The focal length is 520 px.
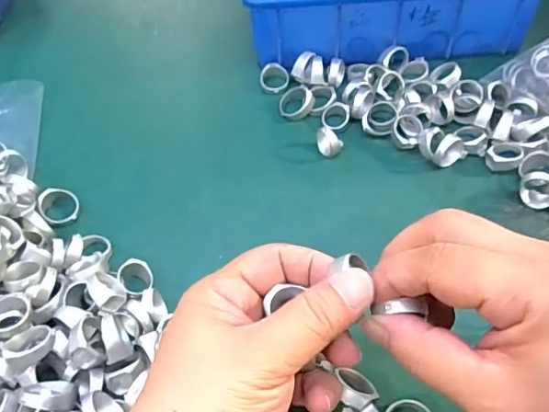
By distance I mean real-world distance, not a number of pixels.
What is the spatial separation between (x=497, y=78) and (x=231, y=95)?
0.209 metres

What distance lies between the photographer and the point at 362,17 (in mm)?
400

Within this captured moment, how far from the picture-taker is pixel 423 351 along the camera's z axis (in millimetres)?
198

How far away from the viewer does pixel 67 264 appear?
0.313 m

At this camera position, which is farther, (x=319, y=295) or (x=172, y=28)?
(x=172, y=28)

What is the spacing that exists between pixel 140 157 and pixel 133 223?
0.198ft

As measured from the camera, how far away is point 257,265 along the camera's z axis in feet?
0.731

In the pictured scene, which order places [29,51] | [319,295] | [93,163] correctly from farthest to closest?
1. [29,51]
2. [93,163]
3. [319,295]

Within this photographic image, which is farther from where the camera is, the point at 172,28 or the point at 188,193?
the point at 172,28

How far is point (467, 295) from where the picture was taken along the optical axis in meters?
0.182

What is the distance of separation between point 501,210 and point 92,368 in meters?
0.269

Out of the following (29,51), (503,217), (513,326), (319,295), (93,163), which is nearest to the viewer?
(513,326)

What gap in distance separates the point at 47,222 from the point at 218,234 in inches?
4.48

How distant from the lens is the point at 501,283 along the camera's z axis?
6.94 inches

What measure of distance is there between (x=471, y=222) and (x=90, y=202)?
262 millimetres

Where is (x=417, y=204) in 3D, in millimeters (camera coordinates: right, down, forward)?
(96, -1, 350)

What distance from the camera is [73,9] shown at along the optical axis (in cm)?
50.6

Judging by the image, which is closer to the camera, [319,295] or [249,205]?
[319,295]

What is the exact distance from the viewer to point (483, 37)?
0.420 m

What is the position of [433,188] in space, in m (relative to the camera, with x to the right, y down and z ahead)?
(0.110, -0.012, 0.357)

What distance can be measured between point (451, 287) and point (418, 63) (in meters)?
0.274

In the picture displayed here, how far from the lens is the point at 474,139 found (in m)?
0.367

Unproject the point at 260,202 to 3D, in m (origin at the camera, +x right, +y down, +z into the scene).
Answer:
(-0.010, -0.002, 0.359)
